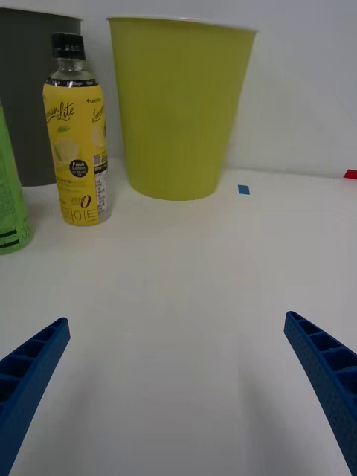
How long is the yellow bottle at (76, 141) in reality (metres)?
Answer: 0.205 m
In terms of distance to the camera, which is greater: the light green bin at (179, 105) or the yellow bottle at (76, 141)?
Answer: the light green bin
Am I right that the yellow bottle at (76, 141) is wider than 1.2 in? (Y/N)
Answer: Y
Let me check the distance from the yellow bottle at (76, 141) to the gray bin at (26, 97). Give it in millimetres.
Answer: 149 mm
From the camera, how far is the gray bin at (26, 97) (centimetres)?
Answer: 39.2 cm
